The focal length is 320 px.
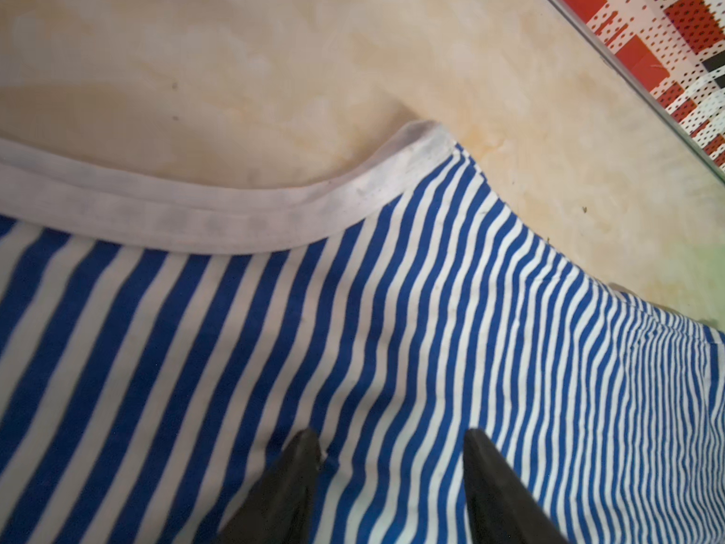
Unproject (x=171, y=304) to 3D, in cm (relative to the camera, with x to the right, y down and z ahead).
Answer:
(-5.3, 0.9, 9.5)

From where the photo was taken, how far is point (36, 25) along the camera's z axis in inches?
3.62

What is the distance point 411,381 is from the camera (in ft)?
0.397

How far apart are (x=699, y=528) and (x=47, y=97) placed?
0.377 m

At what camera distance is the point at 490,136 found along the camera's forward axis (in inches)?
6.41

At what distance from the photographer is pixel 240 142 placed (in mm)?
109

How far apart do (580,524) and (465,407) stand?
90 millimetres

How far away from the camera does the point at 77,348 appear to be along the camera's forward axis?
0.280ft

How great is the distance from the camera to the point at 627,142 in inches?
9.06

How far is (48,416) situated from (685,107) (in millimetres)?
537

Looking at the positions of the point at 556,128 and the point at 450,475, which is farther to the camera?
the point at 556,128

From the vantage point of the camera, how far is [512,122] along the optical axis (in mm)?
173

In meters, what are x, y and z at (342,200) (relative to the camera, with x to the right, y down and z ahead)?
(-0.007, -0.025, 0.120)

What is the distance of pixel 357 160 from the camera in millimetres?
127

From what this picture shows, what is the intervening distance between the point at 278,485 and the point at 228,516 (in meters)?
0.033

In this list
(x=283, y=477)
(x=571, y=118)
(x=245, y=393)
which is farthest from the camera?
(x=571, y=118)

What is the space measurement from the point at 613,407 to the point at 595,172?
0.461 feet

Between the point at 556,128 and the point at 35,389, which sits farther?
the point at 556,128

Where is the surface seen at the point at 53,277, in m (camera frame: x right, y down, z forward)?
(-0.076, 0.001, 0.086)

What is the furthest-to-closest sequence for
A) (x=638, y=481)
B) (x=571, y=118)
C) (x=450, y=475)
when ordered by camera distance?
(x=571, y=118) > (x=638, y=481) > (x=450, y=475)

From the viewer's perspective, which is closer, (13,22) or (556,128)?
(13,22)

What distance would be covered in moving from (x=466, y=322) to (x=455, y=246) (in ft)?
0.104

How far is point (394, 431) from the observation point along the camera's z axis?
11.5 cm
